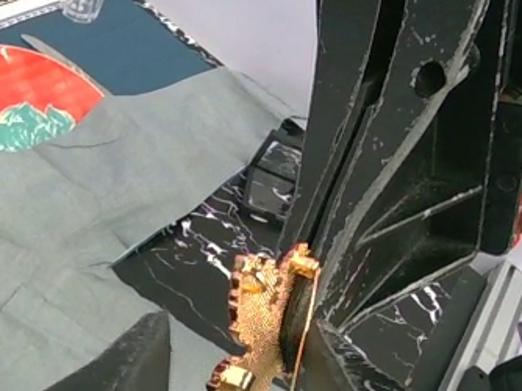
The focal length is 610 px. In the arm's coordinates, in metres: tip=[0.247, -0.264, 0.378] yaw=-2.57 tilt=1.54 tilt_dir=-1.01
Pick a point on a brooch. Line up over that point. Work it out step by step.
Brooch: at (261, 337)
Where the gripper would land: (239, 327)
Gap right in the picture ≈ 0.004 m
Gap up in the picture ≈ -0.004 m
Picture right, in the arm's axes = (cos(yaw), sin(yaw)) = (cos(-2.57), sin(-2.57)) = (-0.841, -0.541)
Picture up, in the arm's axes = (-sin(yaw), cos(yaw)) = (0.541, -0.841)
Move = gap right · picture right + gap up · picture up = 0.004 · (-0.841, -0.541) + (-0.004) · (0.541, -0.841) = (-0.006, 0.001) m
New position = tip + move = (0.247, -0.264) + (-0.006, 0.001) = (0.241, -0.263) m
Distance to move = √((-0.006)² + 0.001²) = 0.006 m
Lined up before moving (within 0.02 m)? 0.006 < 0.02, so yes
